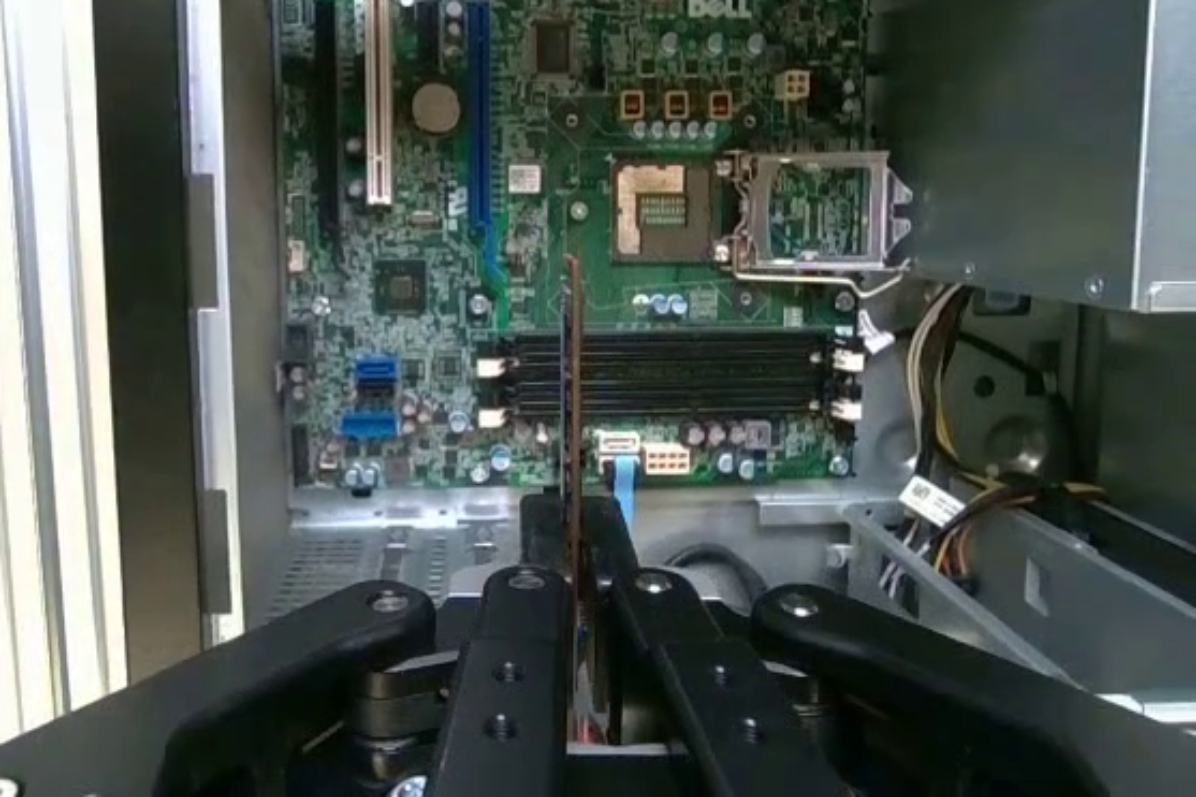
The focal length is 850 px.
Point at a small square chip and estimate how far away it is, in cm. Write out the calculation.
Position in the image: (402, 280)
Endpoints: (400, 261), (400, 314)
Span in the image = 314 − 261 = 53 px
Physical span ≈ 2.3 cm
Depth = focal length × physical span ÷ span in the image = 850 × 2.3 ÷ 53 = 36.9 cm
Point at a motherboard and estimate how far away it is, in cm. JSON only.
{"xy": [512, 99], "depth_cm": 35.2}
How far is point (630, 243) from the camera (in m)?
0.357
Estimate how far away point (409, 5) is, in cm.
33.7
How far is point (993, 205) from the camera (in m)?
0.284
